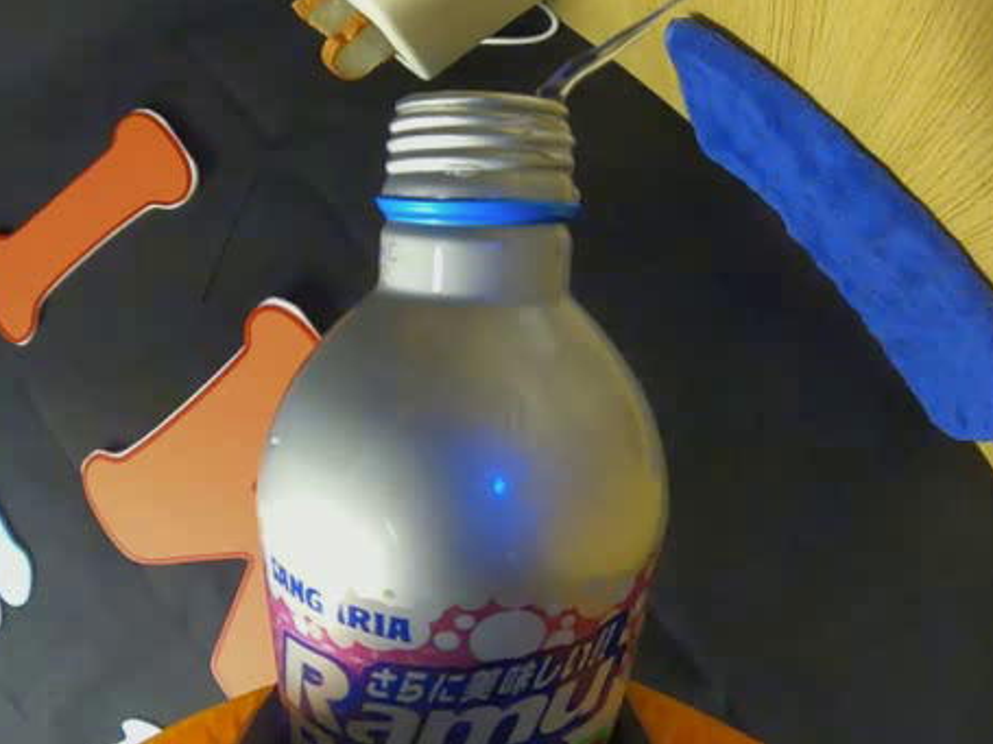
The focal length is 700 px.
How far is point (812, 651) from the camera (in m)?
0.456
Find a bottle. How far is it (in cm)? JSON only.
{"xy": [465, 452], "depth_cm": 8.6}
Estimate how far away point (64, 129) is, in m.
0.529
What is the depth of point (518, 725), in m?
0.096
